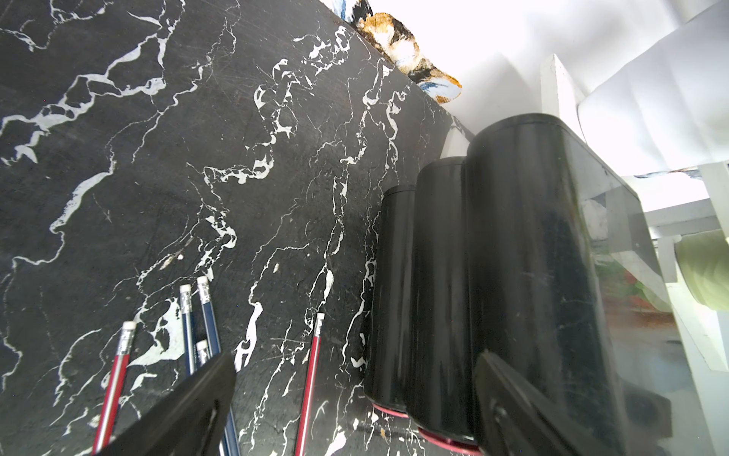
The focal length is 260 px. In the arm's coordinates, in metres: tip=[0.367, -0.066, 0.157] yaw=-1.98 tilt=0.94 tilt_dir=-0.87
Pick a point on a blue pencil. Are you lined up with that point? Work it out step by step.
Blue pencil: pixel (203, 288)
Going straight down, the gripper lands at: (266, 342)
Error right in the image ≈ -0.053 m
Error up in the image ≈ 0.038 m
Image right, in the arm's axes = (cos(yaw), sin(yaw)) = (cos(-1.98), sin(-1.98)) = (-0.398, -0.917)
Image up, in the arm's axes = (-sin(yaw), cos(yaw)) = (0.917, -0.398)
Move = error right * image right + error up * image up = -0.053 * (-0.398, -0.917) + 0.038 * (0.917, -0.398) = (0.056, 0.033) m
New position = tip + move = (0.367, -0.066) + (0.056, 0.033) = (0.423, -0.033) m
Length of the move = sqrt(0.056^2 + 0.033^2) = 0.065 m
Lined up (within 0.02 m)? 0.065 >= 0.02, so no
